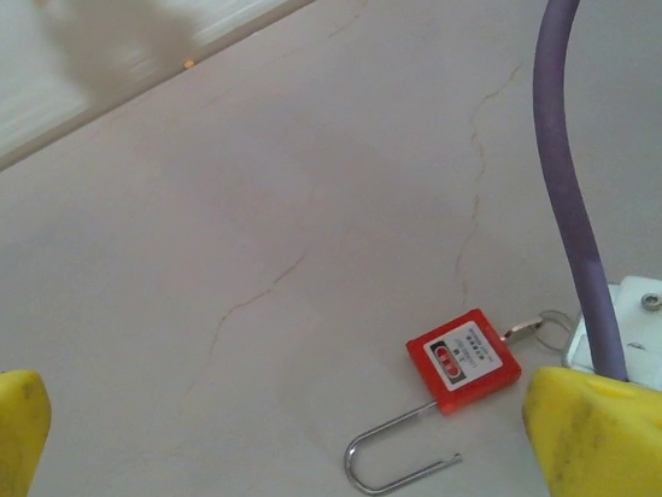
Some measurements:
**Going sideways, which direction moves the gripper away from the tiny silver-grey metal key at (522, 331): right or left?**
left

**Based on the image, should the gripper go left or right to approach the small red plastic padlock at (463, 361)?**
right

